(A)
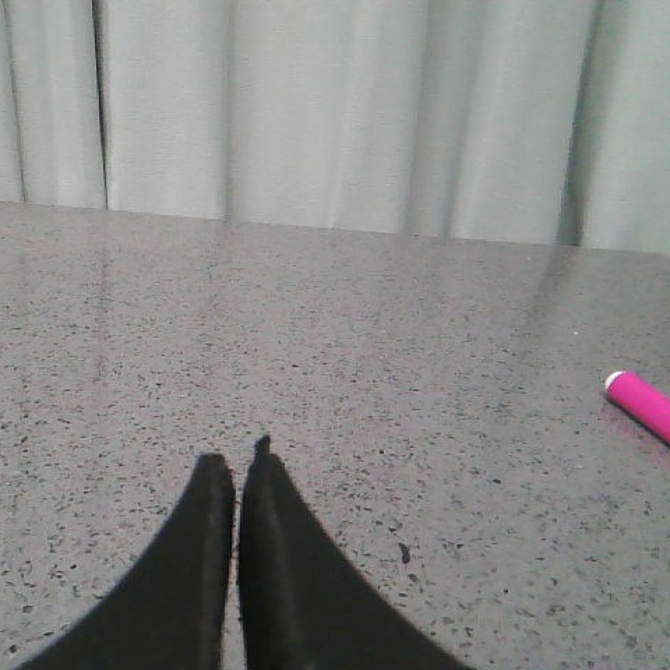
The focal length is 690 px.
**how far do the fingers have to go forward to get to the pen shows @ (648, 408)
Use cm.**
18.4

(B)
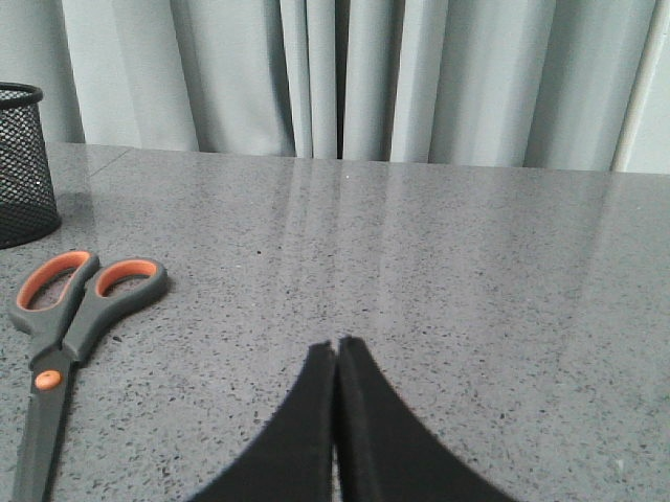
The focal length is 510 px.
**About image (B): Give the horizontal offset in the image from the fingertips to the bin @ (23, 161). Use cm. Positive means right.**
-21.0

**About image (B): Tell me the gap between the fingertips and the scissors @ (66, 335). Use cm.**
19.1

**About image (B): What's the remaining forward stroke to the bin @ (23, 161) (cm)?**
25.0

